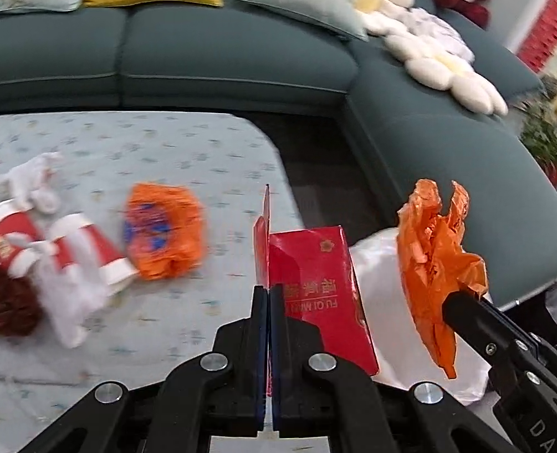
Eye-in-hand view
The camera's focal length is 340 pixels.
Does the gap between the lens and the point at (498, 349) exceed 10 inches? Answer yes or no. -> No.
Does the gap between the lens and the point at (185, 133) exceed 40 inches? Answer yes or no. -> No.
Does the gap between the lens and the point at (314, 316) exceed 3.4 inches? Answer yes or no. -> Yes.
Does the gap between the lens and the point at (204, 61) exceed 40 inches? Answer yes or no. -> No.
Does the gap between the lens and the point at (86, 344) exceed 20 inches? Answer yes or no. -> No.
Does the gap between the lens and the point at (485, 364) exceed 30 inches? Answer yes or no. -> No.
